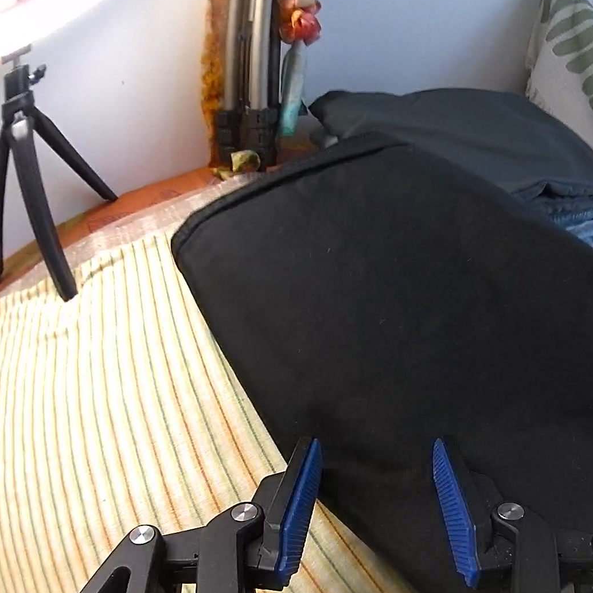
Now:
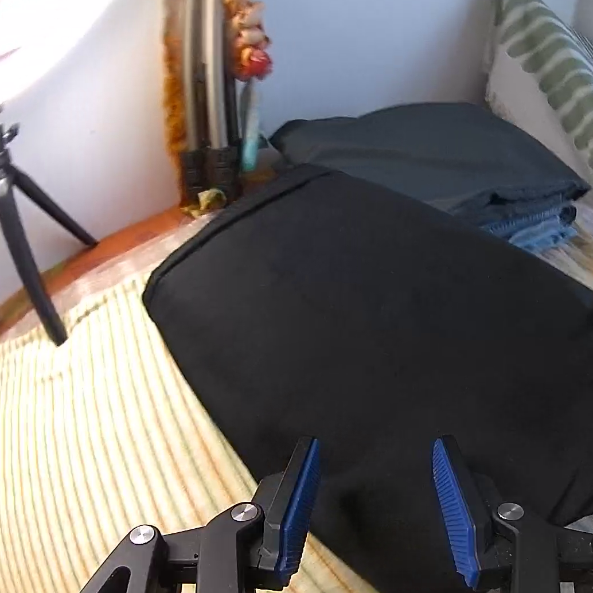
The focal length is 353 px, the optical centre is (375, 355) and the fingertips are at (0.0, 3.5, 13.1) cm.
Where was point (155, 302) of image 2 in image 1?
[182, 259]
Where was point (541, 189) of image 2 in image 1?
[588, 188]
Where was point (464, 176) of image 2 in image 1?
[514, 164]
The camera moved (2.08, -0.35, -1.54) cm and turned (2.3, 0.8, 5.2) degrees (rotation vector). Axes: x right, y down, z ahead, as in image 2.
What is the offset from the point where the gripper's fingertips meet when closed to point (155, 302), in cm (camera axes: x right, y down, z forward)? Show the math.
Match in image 1: (182, 259)
Lens distortion: too large to triangulate
Depth: about 18.9 cm
Right of the camera: about -13.9 cm
Down from the camera: about -3.3 cm
From the fingertips = (right, down, depth) - fingertips = (-13.9, -3.3, 18.9) - (0.0, 3.5, 13.1) = (-13.9, -6.8, 5.8) cm
If I closed now, would that point be between the fingertips? no
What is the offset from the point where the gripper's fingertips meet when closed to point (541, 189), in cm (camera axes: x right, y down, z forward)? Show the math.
Match in image 1: (588, 188)
Lens distortion: too large to triangulate
Depth: about 26.3 cm
Right of the camera: about 14.6 cm
Down from the camera: about -14.7 cm
From the fingertips = (right, down, depth) - fingertips = (14.6, -14.7, 26.3) - (0.0, 3.5, 13.1) = (14.6, -18.2, 13.2) cm
If I closed now, would that point be between the fingertips? no
